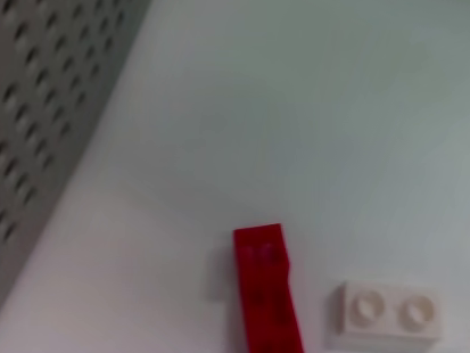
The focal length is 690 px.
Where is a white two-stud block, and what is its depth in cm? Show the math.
Pixel: (387, 318)
Edge pixels: (340, 315), (441, 322)
Size in the image = √((441 − 340)² + (322 − 315)²) = 101 px
Real size ≈ 3.1 cm
Distance from the camera = focal length × real size ÷ size in the image = 690 × 3.1 ÷ 101 = 21.2 cm
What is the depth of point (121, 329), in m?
0.207
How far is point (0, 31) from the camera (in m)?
0.141
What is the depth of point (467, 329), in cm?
22.6
